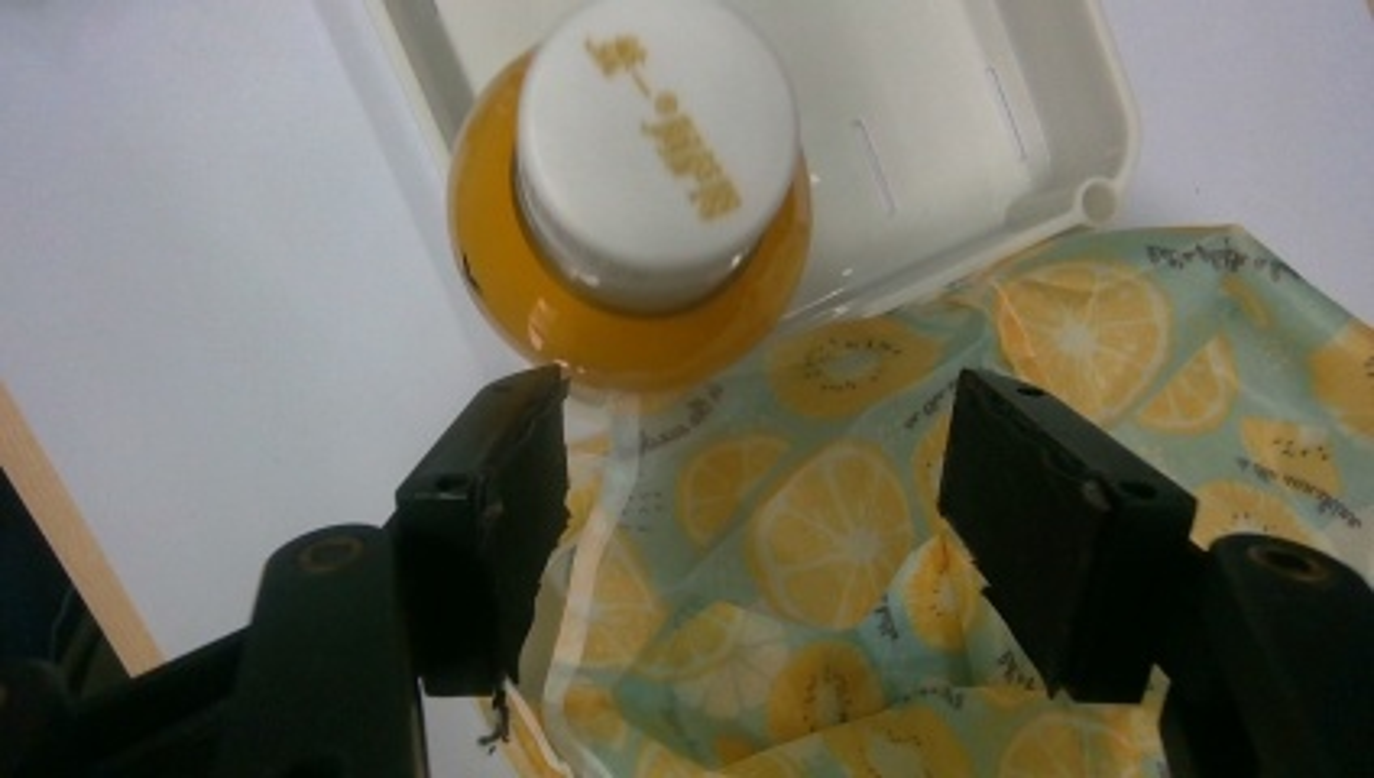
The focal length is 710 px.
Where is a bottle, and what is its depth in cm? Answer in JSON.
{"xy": [633, 186], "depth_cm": 7.2}
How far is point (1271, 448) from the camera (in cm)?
21.4
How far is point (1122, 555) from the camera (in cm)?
7.0
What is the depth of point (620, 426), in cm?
17.7
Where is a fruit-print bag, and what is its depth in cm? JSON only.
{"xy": [785, 646], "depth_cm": 24.3}
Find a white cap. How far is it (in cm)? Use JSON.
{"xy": [656, 144], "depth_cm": 7.2}
